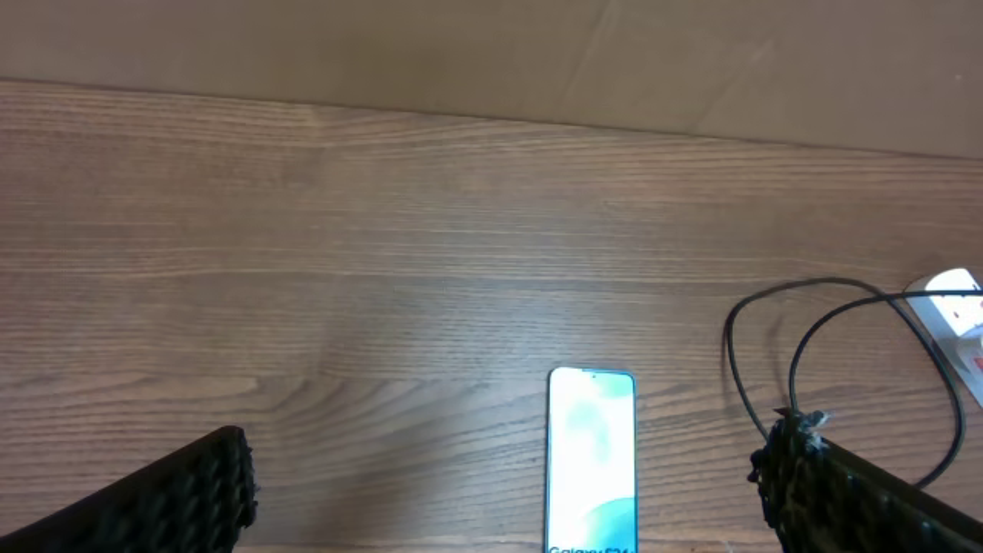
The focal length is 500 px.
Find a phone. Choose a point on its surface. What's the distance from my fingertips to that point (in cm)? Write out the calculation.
Where the fingertips would meet: at (487, 454), depth ≈ 9.5 cm
Phone: at (592, 489), depth ≈ 40.6 cm
Ahead = object depth − fingertip depth = 40.6 − 9.5 = 31.1 cm
Right of the fingertips ≈ 8.2 cm
Down from the fingertips ≈ 13.9 cm
Total distance = √(ahead² + right² + down²) = √(31.1² + 8.2² + 13.9²) = 35.0 cm
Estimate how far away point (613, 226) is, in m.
0.48
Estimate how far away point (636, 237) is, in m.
0.48
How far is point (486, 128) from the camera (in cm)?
49.0
